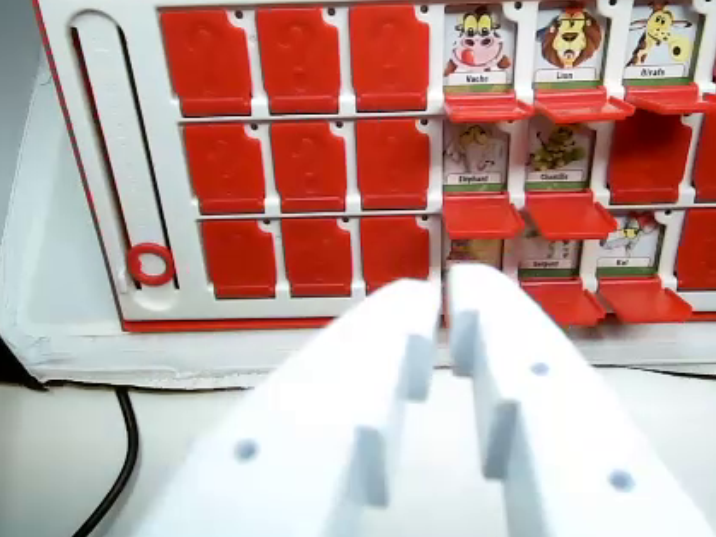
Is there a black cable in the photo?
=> Yes, at the lower left.
Work out how far the cow card at (479, 43) is from the camera's viewpoint. Answer in a sentence.
=> The distance between the lens and the cow card at (479, 43) is 0.201 m.
How far back from the lens is the lion card at (568, 40)? Answer in a sentence.
=> The distance from the camera to the lion card at (568, 40) is 0.199 m.
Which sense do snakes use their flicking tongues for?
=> Snakes flick their tongues to pick up scents, so they use them for smelling.
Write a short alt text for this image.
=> A white robot gripper reaches toward a game board with red flaps, some open to show cartoon animal cards.
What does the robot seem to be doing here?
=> Opening or closing flaps on a board game
If I'm looking through this camera, how far away is the spot at (17, 288)? Answer in a sentence.
=> Relative to the camera, the spot at (17, 288) sits at a depth of 0.276 m.
